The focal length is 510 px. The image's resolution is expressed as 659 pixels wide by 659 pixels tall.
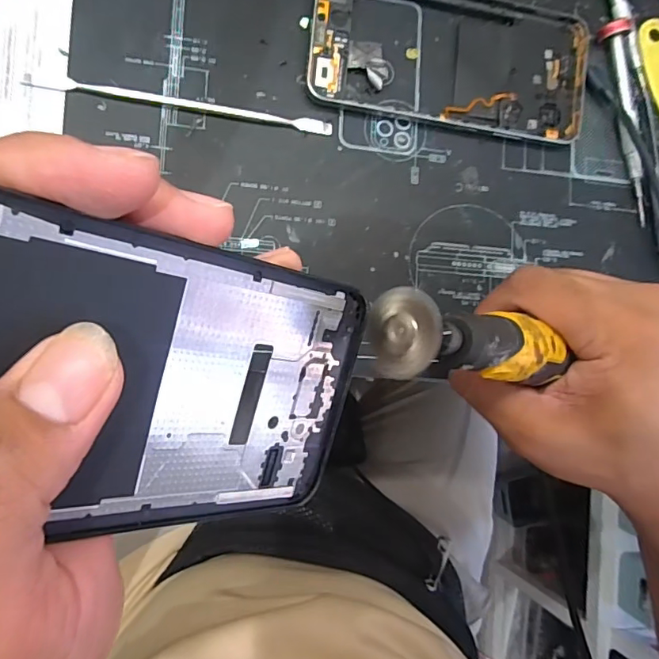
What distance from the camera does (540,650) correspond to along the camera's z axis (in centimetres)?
104.3

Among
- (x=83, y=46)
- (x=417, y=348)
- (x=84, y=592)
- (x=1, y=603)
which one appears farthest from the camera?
(x=83, y=46)

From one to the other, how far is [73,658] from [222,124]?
245 mm

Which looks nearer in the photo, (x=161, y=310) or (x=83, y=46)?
(x=161, y=310)

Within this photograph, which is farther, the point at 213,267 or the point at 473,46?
the point at 473,46

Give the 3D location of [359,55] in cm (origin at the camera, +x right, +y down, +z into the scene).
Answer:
(1.6, -15.1, 28.4)

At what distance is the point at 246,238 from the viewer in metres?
0.270

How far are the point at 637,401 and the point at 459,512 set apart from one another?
0.316 meters

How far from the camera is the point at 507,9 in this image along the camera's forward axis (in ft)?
0.998

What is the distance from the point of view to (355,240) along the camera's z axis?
0.286 metres

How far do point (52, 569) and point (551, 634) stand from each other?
120.1 centimetres

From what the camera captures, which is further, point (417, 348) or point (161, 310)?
point (417, 348)

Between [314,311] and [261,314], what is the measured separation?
0.065 feet

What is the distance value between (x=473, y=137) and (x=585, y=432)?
6.99 inches

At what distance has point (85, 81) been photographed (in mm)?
252

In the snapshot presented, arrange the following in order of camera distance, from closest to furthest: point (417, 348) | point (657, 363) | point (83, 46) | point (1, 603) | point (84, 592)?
1. point (1, 603)
2. point (84, 592)
3. point (417, 348)
4. point (657, 363)
5. point (83, 46)

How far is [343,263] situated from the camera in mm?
283

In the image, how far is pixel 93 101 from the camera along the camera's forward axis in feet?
0.827

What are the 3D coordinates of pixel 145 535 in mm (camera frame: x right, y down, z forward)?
(-155, 172, 409)

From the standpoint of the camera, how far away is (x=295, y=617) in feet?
0.933

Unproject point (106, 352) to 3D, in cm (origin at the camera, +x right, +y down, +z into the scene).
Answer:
(-4.6, 0.5, 10.0)

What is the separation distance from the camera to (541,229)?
0.313 m

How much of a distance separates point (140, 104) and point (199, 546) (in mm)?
305
